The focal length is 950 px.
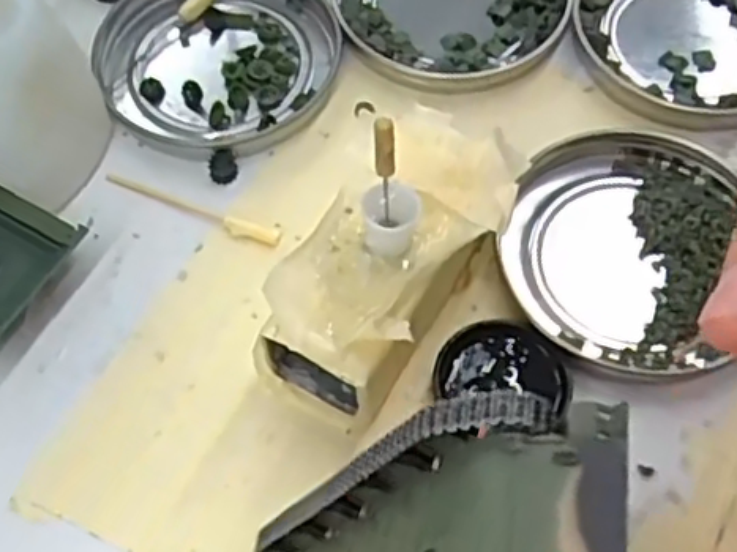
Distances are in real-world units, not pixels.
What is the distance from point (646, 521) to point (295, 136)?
6.00 inches

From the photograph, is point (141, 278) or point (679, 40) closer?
point (141, 278)

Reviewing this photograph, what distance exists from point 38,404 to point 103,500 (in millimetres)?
34

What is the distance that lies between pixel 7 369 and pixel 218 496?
71mm

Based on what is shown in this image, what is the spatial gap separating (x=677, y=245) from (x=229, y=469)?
0.142 metres

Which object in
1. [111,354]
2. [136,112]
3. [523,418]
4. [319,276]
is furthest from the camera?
[136,112]

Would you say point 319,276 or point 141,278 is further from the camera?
point 141,278

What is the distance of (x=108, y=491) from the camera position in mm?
246

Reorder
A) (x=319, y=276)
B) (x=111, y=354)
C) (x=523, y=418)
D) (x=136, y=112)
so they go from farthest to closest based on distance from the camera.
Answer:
(x=136, y=112) → (x=111, y=354) → (x=319, y=276) → (x=523, y=418)

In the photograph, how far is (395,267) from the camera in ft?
0.788

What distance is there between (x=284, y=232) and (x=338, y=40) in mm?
76

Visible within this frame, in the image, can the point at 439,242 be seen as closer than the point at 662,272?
Yes

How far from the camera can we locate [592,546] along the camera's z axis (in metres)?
0.117

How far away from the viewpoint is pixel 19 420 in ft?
0.837

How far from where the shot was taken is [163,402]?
0.258 m

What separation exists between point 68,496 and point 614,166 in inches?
7.34

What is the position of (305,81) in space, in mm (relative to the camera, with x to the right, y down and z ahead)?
(-21, -64, 311)

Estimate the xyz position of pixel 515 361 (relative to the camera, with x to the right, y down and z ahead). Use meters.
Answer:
(0.040, 0.024, 0.261)

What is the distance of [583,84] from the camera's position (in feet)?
1.020

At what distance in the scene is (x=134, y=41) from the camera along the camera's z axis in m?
0.319

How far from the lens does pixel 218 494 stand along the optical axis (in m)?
0.246

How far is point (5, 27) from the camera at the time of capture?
0.242 metres

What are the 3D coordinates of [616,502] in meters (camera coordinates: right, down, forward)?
(0.031, 0.028, 0.120)
